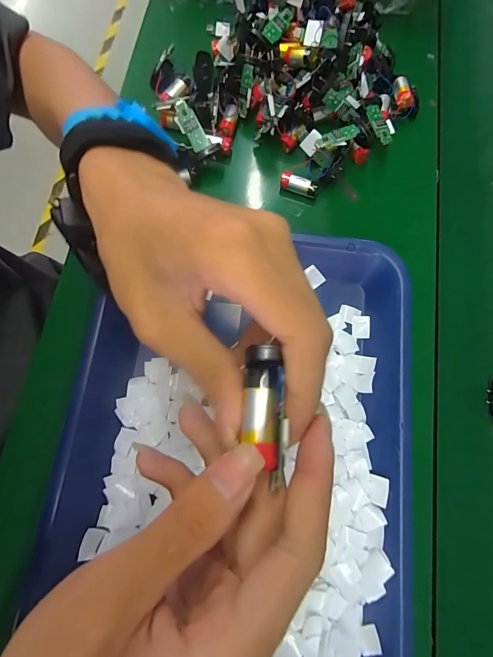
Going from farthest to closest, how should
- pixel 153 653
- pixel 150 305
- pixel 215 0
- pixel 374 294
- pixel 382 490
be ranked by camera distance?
pixel 215 0 > pixel 374 294 > pixel 382 490 > pixel 150 305 > pixel 153 653

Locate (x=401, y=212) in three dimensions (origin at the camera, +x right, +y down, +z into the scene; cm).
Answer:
(22.8, -16.9, 47.7)

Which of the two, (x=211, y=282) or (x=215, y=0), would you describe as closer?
(x=211, y=282)

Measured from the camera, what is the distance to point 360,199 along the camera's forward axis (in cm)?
49.2

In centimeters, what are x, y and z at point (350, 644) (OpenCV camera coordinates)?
(7.4, 21.9, 24.6)

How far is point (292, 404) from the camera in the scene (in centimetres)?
13.1

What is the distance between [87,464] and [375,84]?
17.40 inches

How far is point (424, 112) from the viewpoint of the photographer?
371 millimetres

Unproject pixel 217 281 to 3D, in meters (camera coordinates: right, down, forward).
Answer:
(-0.009, -0.017, 0.122)

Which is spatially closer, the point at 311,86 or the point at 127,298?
the point at 127,298

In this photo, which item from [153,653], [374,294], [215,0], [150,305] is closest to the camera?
[153,653]

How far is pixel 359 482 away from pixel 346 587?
2.73 inches

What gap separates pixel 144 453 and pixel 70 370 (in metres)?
0.173

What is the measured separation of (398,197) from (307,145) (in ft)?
0.699

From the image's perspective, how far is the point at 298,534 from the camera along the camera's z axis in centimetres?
11.5

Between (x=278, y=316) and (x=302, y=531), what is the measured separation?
0.232ft

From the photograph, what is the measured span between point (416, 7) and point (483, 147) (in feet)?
1.276

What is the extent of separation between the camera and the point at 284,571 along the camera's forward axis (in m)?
0.111

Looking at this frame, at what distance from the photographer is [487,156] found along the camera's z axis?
0.686m

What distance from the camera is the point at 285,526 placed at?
0.119 m

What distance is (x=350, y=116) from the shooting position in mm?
328

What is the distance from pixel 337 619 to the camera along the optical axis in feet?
0.814

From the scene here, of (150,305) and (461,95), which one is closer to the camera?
(150,305)
